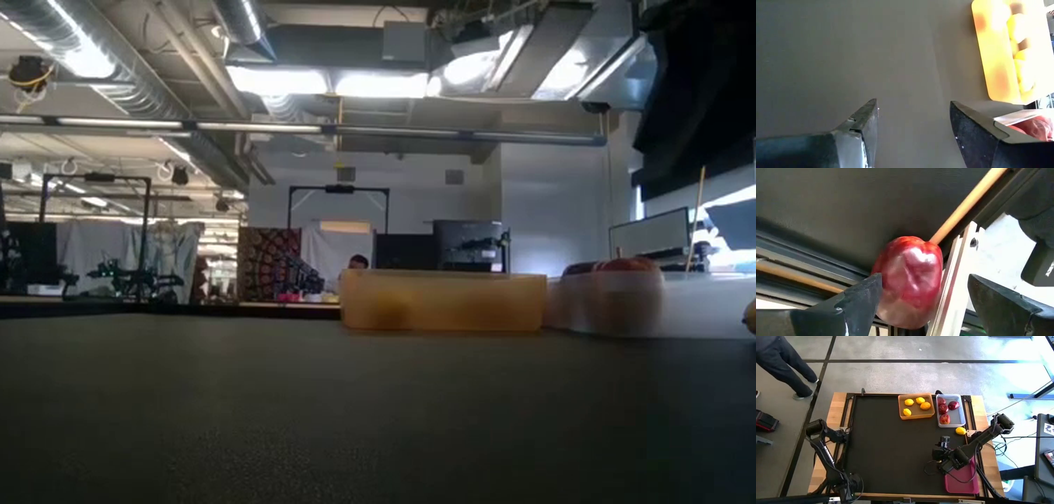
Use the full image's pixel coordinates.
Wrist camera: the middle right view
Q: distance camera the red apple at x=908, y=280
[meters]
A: 0.128 m
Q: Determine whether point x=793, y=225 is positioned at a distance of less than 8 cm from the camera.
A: no
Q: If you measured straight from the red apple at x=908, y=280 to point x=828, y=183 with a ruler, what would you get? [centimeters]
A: 11.8 cm
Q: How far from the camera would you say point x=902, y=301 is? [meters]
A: 0.127 m
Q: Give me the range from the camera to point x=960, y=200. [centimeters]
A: 15.9 cm
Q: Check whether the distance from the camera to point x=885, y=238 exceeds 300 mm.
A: no
